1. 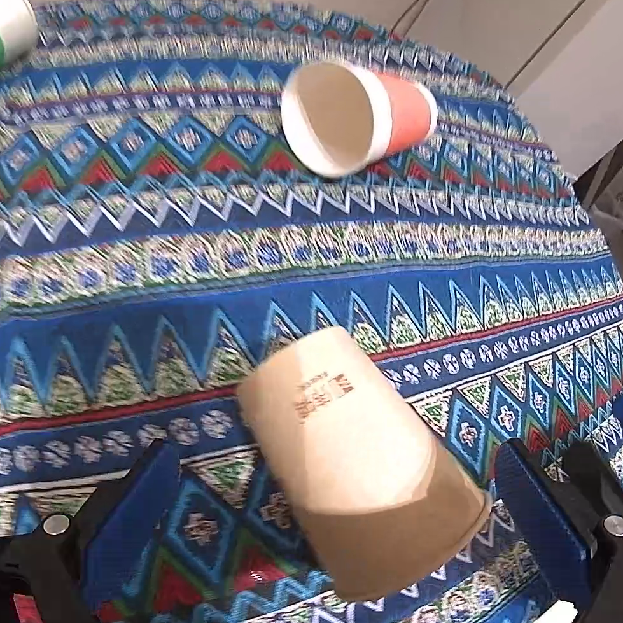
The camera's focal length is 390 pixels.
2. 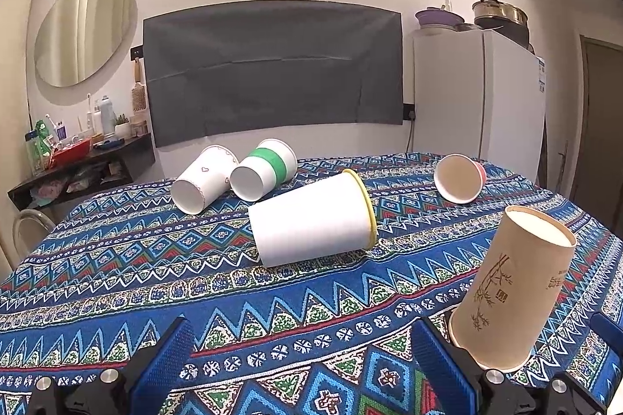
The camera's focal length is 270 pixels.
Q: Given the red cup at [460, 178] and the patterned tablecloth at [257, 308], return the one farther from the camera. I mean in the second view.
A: the red cup
